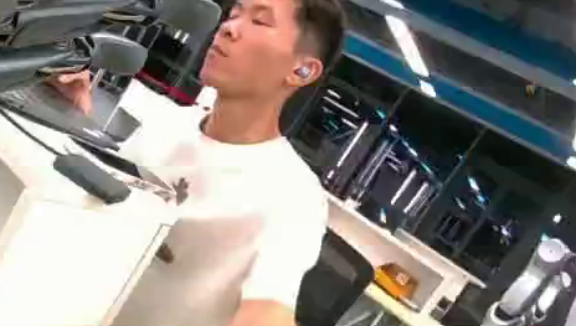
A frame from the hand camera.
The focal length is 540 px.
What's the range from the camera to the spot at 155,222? 22.3 in.
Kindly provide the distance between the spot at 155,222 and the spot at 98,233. 2.8 in.
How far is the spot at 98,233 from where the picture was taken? 20.0 in.
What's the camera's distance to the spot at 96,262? 20.6 in.
